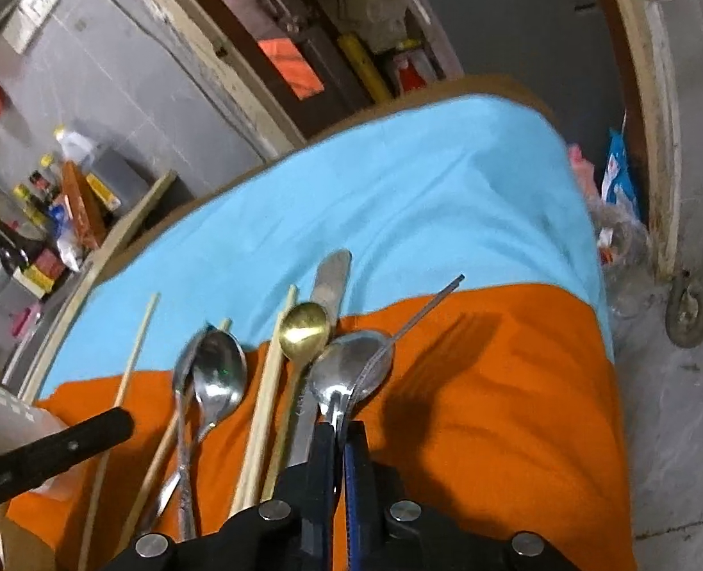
How long would a straight line from point (93, 193) to point (327, 64) be in centimeters?
=> about 95.4cm
Point (125, 263) — depth in centimeters?
=> about 39.6cm
distance from camera to point (355, 94) in centimeters?
=> about 139.2cm
How much extra distance from the camera does point (327, 64) have compared with point (603, 499) in centimeters?
=> about 117.6cm
